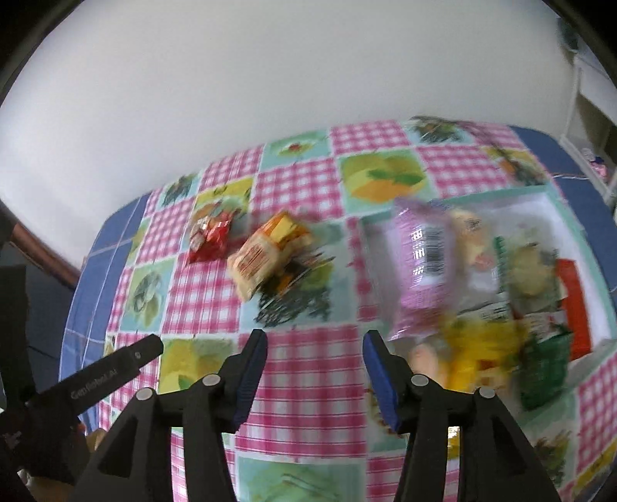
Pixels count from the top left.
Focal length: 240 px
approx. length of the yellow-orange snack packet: 9.3 cm.
